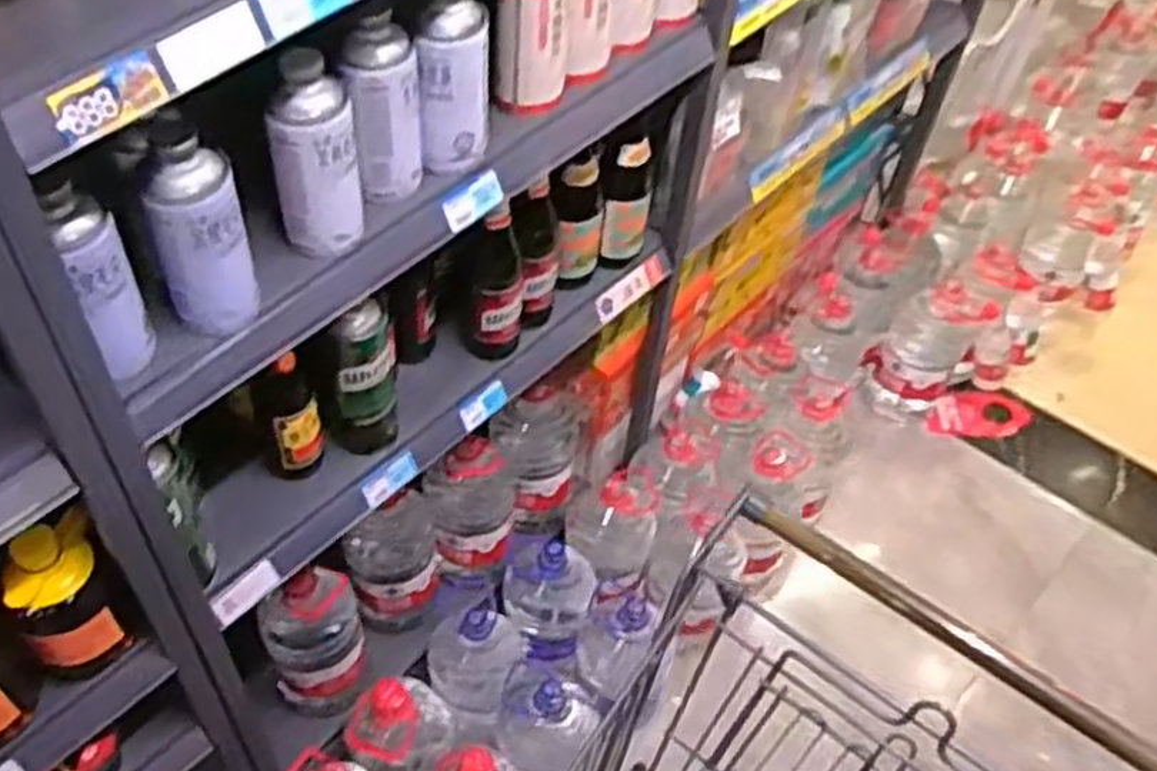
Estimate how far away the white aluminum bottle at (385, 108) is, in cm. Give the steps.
Edge pixels: (368, 15), (405, 198)
Physical span ~ 18.1 cm
Apparent span = sqrt((405 - 368)**2 + (198 - 15)**2) = 187 px
Focal length ~ 1030 px
Distance from the camera = focal length * physical span / apparent span = 1030 * 18.1 / 187 = 99.7 cm
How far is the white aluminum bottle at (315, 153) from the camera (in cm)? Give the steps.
Edge pixels: (299, 47), (329, 258)
Physical span ~ 19.6 cm
Apparent span = sqrt((329 - 299)**2 + (258 - 47)**2) = 213 px
Distance from the camera = focal length * physical span / apparent span = 1030 * 19.6 / 213 = 94.8 cm
